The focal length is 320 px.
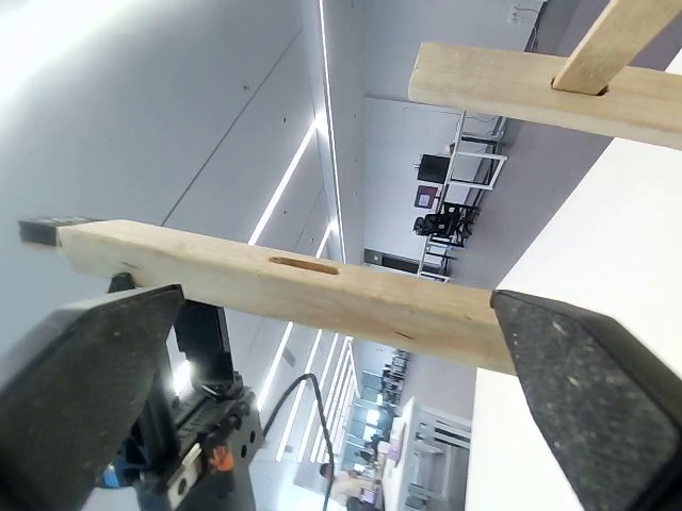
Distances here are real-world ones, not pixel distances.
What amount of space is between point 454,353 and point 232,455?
0.505ft

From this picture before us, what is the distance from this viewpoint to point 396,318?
5.16 inches

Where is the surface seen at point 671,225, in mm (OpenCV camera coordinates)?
(275, -41, 264)

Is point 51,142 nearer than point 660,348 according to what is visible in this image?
No

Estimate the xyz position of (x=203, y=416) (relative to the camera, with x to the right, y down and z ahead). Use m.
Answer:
(-0.083, 0.087, 0.197)

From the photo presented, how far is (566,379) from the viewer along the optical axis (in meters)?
0.06

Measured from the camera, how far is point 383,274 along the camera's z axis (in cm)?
14.5

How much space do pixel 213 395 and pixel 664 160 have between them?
16.92 inches

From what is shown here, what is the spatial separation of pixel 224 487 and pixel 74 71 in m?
2.10

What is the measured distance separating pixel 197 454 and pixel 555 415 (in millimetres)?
180

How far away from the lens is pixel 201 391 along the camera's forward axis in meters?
0.21

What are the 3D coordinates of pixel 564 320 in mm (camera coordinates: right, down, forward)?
(44, 9, 64)

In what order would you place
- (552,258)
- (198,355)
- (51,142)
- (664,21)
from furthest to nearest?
(51,142), (552,258), (198,355), (664,21)

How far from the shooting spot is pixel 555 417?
0.222 feet

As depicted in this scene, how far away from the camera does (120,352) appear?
68 millimetres

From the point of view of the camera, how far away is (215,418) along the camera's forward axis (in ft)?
0.64

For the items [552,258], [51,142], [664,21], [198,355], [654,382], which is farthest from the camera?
[51,142]

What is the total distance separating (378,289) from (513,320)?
0.06 metres

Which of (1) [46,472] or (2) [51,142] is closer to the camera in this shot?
(1) [46,472]

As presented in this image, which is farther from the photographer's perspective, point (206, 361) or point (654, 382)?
point (206, 361)

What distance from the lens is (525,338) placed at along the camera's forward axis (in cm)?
7.7

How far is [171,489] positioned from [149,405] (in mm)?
43

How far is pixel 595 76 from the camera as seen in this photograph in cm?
16.8
